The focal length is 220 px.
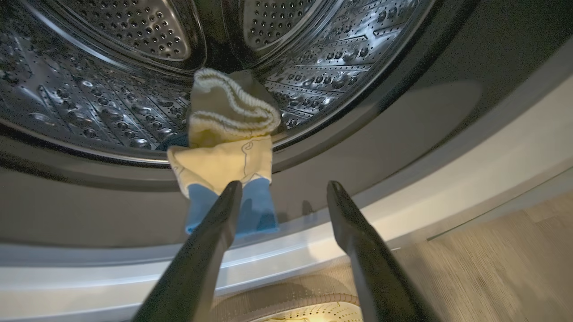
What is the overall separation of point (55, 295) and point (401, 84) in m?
0.316

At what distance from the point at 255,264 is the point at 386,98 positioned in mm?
213

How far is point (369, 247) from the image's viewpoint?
68 millimetres

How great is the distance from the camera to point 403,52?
0.477 ft

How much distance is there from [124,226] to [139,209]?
0.053 feet

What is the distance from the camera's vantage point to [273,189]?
183 mm

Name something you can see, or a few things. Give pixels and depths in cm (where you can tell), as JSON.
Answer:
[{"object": "grey lip", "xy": [89, 215], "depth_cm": 14.5}, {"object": "shiny dimpled steel drum", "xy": [89, 103]}]

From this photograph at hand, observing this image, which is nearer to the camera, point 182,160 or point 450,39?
point 450,39

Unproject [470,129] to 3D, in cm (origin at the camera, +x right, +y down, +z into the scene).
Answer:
(9.6, -1.4, 11.0)

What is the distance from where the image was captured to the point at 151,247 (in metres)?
0.153

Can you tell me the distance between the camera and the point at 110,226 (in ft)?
0.485

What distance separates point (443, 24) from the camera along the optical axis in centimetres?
11.8

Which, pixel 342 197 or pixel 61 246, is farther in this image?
pixel 61 246

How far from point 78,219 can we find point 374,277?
0.179 m

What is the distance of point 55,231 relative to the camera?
0.126 m

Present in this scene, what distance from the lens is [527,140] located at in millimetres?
140

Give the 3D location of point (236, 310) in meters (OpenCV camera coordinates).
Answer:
(-0.067, 0.212, 0.296)

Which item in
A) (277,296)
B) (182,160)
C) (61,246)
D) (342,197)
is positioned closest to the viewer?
(342,197)
